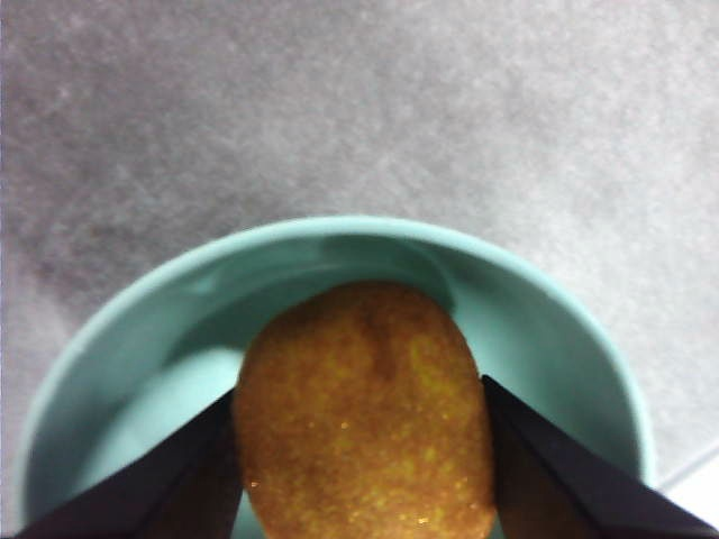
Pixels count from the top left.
Query: camera to the spot at pixel (392, 230) distance pls
[meters]
Result: 0.100 m
Query: the depth at the spot at pixel (591, 322)? [meters]
Result: 0.097 m
Query: Need to know the nearer one: the spot at pixel (47, 202) or the golden fruit @ (364, 416). It may not be in the frame, in which case answer "not visible".
Result: the golden fruit @ (364, 416)
